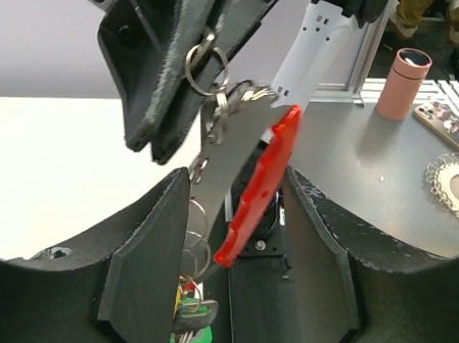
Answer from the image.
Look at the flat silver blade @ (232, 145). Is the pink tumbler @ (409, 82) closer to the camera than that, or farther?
farther
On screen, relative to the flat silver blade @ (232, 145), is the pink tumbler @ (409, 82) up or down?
up
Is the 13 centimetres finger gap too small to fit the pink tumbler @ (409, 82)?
No
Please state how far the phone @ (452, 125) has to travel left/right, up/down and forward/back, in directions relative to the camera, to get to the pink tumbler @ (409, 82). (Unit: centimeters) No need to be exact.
left: 11, up: 8, back: 5
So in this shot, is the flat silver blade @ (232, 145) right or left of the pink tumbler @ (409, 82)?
left
